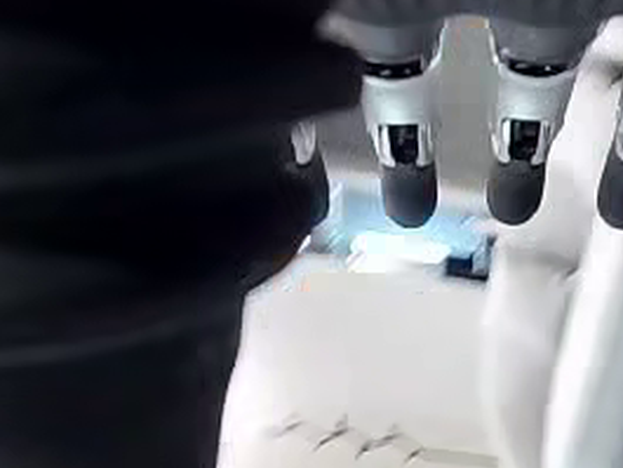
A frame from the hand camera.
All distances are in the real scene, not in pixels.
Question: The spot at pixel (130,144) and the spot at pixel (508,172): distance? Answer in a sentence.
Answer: I'd say 0.133 m.

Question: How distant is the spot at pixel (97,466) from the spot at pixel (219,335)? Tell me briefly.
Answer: Just about 0.018 m.

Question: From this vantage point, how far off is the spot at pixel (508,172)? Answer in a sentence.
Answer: That's 0.174 m.

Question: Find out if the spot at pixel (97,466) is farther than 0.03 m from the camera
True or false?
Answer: true

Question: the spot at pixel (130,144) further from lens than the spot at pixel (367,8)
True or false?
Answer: false

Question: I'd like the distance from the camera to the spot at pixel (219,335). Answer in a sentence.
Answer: Its depth is about 0.074 m.

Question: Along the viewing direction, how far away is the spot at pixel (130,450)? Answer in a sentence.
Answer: That's 0.072 m.

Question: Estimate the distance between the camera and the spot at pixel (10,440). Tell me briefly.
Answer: About 0.069 m.

